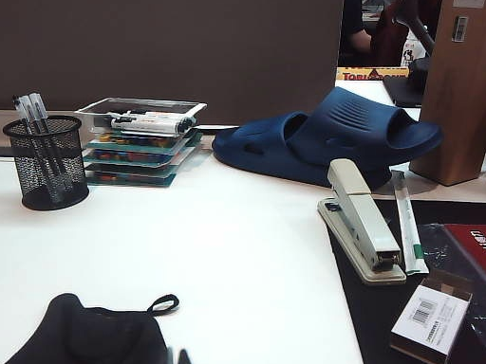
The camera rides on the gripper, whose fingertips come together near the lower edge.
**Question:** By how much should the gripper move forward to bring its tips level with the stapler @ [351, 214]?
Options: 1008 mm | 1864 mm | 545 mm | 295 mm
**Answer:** 295 mm

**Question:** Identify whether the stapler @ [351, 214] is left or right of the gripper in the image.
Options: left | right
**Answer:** right

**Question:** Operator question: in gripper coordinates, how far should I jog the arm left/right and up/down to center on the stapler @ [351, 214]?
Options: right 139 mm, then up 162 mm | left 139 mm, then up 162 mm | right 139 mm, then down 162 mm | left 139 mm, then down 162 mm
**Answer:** right 139 mm, then down 162 mm

